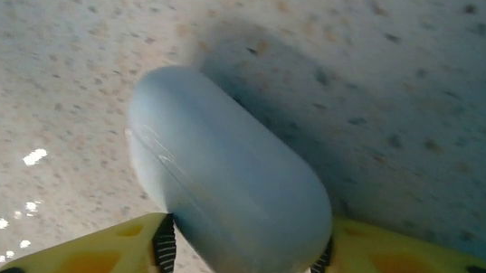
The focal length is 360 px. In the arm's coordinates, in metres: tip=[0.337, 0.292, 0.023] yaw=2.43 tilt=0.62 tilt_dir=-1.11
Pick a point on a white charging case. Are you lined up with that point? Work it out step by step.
White charging case: pixel (224, 186)
Where the gripper would land, going straight down: (241, 230)
Offset right in the picture ~ 0.004 m
Offset up in the picture ~ 0.020 m
Picture right, in the arm's axes = (cos(yaw), sin(yaw)) = (cos(2.43), sin(2.43)) = (-0.757, 0.653)
Picture up, in the arm's axes = (-sin(yaw), cos(yaw)) = (-0.653, -0.757)
Move = offset right * picture right + offset up * picture up = 0.004 * (-0.757, 0.653) + 0.020 * (-0.653, -0.757) = (-0.016, -0.013) m
Goal = tip + move = (0.337, 0.292) + (-0.016, -0.013) = (0.321, 0.279) m
Length of the move = sqrt((-0.016)**2 + (-0.013)**2) = 0.021 m
Lined up (within 0.02 m)? 0.021 >= 0.02, so no
